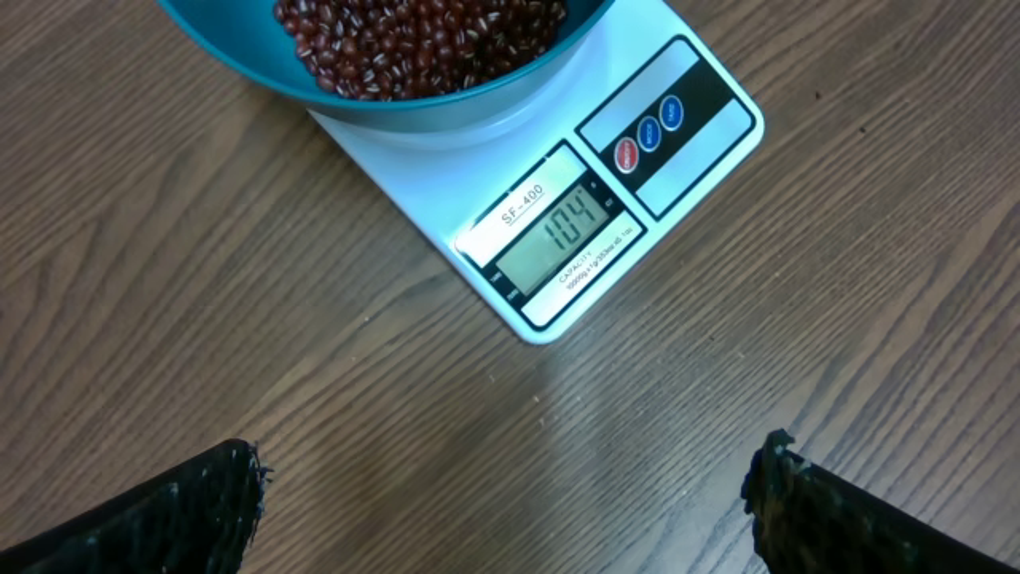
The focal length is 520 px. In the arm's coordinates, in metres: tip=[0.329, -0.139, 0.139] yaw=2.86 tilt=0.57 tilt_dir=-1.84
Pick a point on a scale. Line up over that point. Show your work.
Scale: at (547, 192)
Where the gripper would land: (512, 397)
Gap right in the picture ≈ 0.014 m
Gap up in the picture ≈ 0.091 m
Picture right, in the arm's axes = (cos(yaw), sin(yaw)) = (cos(2.86), sin(2.86)) = (-0.961, 0.278)
Picture up, in the arm's axes = (-sin(yaw), cos(yaw)) = (-0.278, -0.961)
Move = gap right * picture right + gap up * picture up = 0.014 * (-0.961, 0.278) + 0.091 * (-0.278, -0.961) = (-0.039, -0.084) m
New position = tip + move = (0.329, -0.139) + (-0.039, -0.084) = (0.290, -0.223) m
Distance to move = sqrt((-0.039)^2 + (-0.084)^2) = 0.093 m
Lined up to begin with (within 0.02 m)? 0.093 >= 0.02, so no
